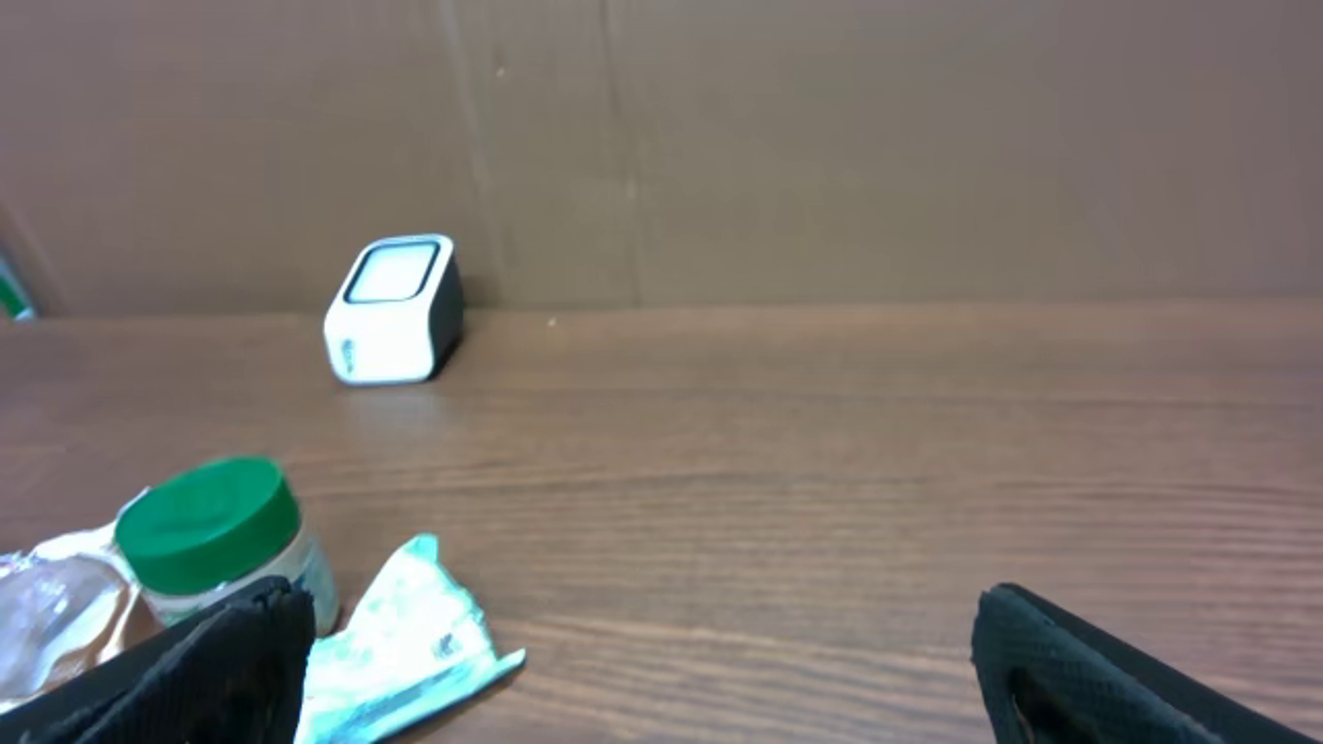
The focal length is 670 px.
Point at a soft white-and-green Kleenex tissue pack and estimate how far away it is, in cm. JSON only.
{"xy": [410, 660], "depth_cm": 27.5}
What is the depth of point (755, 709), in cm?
26.8
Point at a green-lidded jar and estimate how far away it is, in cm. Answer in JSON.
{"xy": [213, 534], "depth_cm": 26.9}
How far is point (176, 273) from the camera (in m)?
0.769
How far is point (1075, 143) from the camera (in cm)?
51.4
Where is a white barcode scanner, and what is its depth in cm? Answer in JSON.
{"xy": [393, 327], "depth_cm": 53.7}
